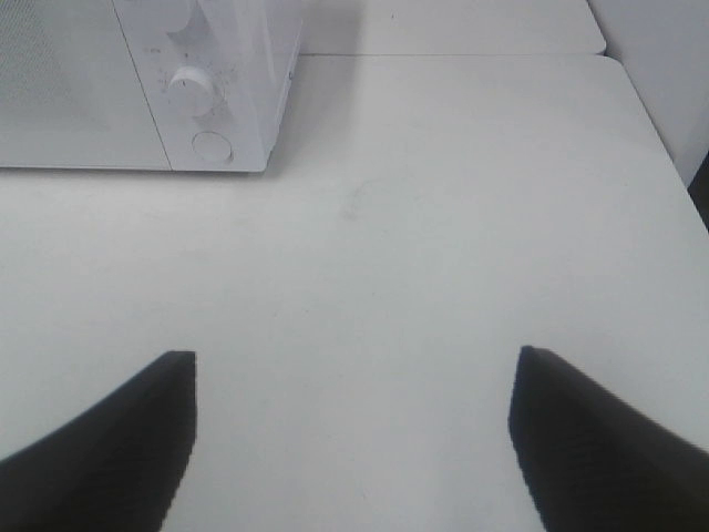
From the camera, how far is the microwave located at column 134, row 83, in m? 0.467 metres.
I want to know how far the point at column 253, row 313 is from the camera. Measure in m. 0.443 metres.
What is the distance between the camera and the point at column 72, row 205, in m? 0.534 metres.
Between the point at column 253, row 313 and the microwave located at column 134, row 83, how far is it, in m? 0.217 metres.
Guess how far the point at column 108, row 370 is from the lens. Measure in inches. 16.3 inches.
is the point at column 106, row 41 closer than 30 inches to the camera Yes.
